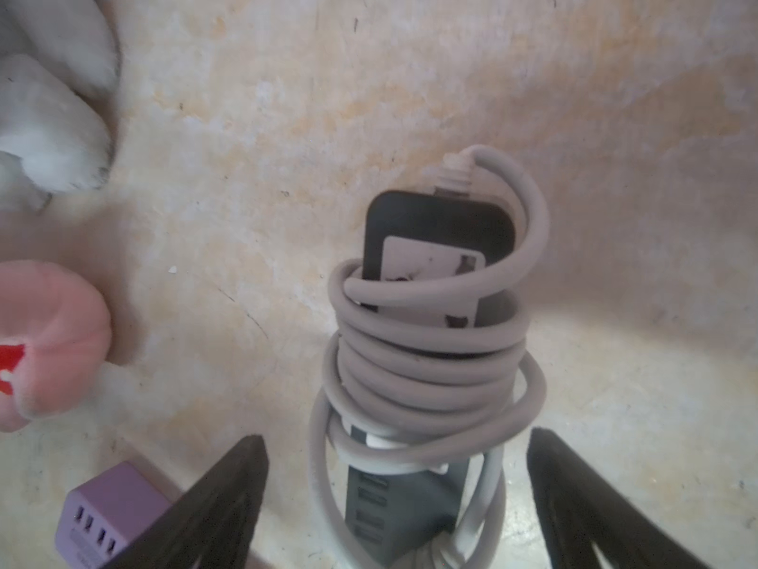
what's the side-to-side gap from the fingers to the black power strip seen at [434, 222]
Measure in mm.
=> 11 millimeters to the right.
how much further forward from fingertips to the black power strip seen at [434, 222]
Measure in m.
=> About 0.032 meters.
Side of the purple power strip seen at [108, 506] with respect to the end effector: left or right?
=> Left.
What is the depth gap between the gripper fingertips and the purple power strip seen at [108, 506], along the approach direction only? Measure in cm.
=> About 6.3 centimeters.
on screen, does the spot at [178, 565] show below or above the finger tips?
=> Below.
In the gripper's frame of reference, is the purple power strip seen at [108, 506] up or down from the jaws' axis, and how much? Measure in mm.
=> 133 millimeters down.
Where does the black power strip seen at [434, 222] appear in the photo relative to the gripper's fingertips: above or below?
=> Above.
